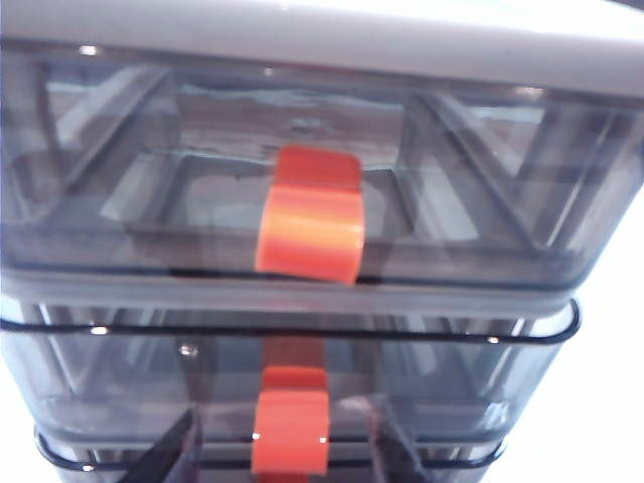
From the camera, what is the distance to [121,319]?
9.9 cm

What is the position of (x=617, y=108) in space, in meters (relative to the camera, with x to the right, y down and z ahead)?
(0.049, -0.023, 0.078)

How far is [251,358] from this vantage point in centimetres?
10.6

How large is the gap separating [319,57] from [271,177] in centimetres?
2.2

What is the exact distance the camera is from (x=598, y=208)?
9.2 centimetres

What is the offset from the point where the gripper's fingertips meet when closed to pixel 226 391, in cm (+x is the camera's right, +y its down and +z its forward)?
(-1.6, -0.2, 1.6)

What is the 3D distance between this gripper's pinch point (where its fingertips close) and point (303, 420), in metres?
0.006

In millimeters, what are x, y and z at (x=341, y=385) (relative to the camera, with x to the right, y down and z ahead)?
(3, 35, 112)

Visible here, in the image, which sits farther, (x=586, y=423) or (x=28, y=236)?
(x=586, y=423)

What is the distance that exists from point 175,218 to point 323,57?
0.04m

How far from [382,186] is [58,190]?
0.06 m

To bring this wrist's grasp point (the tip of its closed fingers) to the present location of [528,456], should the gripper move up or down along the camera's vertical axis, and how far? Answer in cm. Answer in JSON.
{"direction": "down", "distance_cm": 4.9}

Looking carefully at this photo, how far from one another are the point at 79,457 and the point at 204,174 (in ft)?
0.30

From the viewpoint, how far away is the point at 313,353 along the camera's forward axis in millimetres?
107

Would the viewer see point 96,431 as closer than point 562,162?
No

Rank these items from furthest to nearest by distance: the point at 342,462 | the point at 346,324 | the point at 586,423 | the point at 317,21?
the point at 586,423 > the point at 342,462 > the point at 346,324 > the point at 317,21

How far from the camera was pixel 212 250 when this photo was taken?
3.52 inches

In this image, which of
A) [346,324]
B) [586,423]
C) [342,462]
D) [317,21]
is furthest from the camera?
[586,423]

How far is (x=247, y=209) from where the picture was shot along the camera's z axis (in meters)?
0.09

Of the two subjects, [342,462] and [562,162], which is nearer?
[562,162]

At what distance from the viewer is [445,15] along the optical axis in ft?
0.23

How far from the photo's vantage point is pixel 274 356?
0.349 feet

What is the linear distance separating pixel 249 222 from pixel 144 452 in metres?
0.07

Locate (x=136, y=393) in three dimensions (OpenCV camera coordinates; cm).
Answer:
(-4.6, 3.6, 11.0)

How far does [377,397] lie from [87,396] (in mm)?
70

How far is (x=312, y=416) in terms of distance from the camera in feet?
0.33

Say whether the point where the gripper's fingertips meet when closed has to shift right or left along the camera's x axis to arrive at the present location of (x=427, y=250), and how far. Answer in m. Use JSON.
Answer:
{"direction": "right", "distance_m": 0.029}
